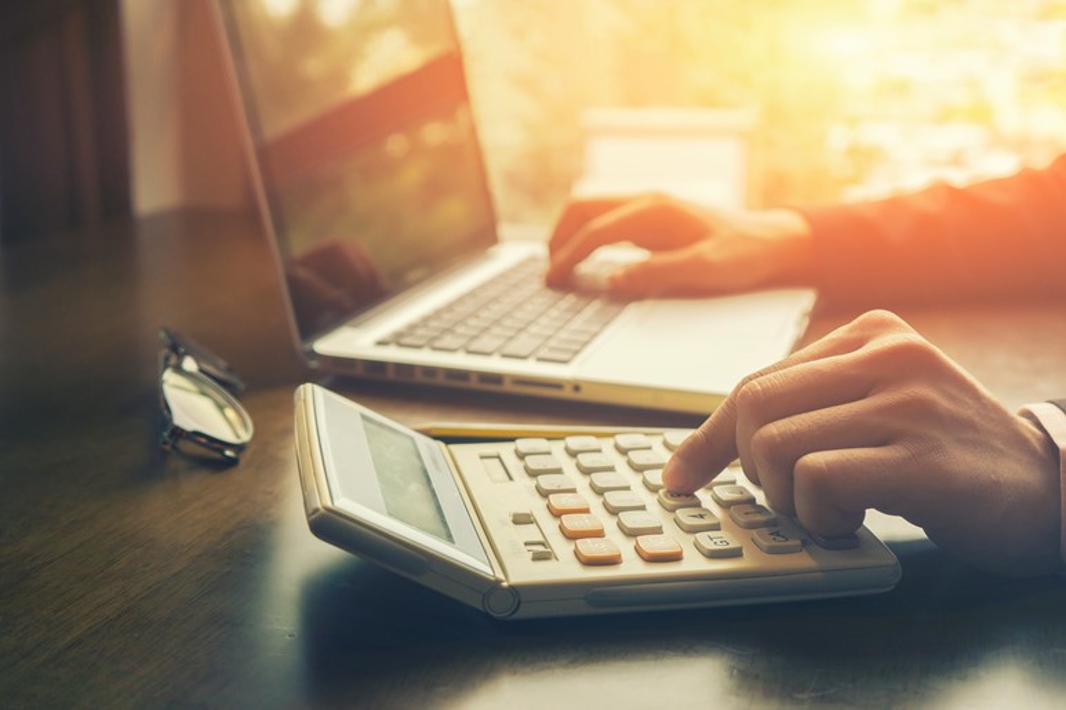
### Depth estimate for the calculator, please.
464 millimeters.

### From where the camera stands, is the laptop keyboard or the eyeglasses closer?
The eyeglasses.

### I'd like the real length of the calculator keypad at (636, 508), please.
116 millimeters.

